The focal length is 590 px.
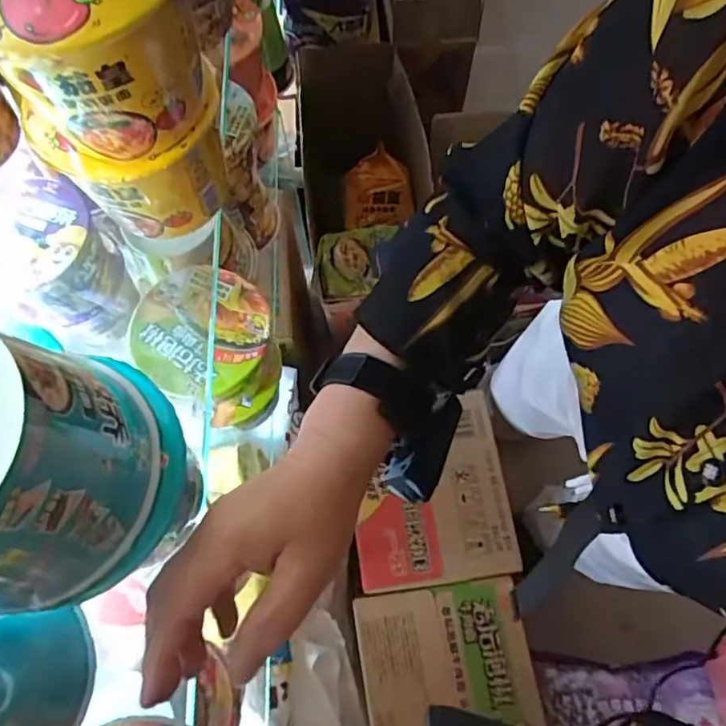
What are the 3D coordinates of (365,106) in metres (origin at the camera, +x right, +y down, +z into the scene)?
(0.004, -0.470, 1.056)

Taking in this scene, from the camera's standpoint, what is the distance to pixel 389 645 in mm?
801

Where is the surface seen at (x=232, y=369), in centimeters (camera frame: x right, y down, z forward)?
(-12.5, 0.6, 56.5)

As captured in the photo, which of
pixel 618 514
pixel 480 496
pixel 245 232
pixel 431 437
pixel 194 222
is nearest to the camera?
pixel 618 514

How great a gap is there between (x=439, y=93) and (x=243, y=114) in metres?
0.53

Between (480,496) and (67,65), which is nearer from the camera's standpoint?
(67,65)

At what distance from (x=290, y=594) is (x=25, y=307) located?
1.764 ft

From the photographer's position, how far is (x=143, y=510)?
0.31 metres

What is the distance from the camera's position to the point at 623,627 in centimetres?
121.8

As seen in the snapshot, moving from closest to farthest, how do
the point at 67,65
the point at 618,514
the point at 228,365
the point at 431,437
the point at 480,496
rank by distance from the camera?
the point at 67,65, the point at 618,514, the point at 431,437, the point at 228,365, the point at 480,496

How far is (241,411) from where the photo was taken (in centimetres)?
66.3

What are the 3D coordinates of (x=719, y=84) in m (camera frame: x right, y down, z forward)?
(0.125, -0.097, 0.201)

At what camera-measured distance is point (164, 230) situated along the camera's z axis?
0.47m

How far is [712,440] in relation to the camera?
262 millimetres

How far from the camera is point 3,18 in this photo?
0.29 metres

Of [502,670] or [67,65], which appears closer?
[67,65]

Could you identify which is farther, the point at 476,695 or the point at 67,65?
the point at 476,695

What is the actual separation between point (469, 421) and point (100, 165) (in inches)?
25.47

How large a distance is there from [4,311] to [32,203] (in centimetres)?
13.1

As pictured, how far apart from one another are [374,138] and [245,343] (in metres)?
0.69

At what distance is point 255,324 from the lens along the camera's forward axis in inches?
22.88

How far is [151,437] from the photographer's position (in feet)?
1.06

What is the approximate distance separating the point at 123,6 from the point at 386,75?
80.3cm
